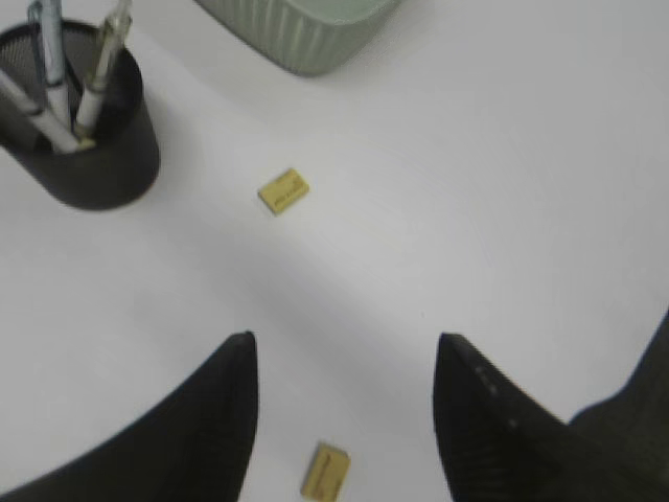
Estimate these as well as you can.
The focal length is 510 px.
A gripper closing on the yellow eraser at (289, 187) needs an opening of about 2.0 centimeters.
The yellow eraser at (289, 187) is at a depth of 37.0 centimeters.
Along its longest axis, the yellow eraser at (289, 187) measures 3.3 centimeters.
